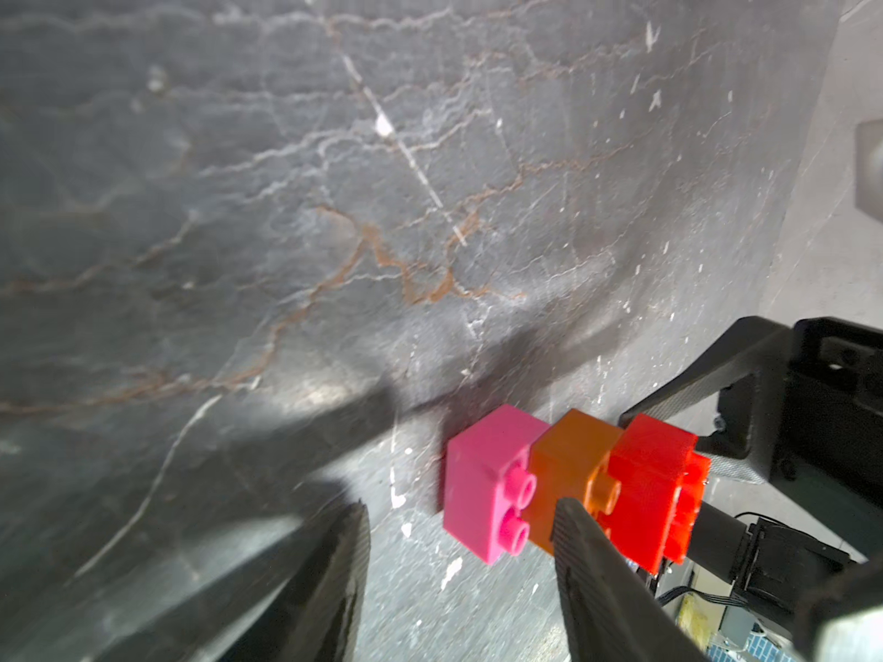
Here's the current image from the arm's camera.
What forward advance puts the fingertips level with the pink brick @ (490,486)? That'd be 0.7 cm.
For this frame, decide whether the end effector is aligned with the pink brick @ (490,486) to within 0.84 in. yep
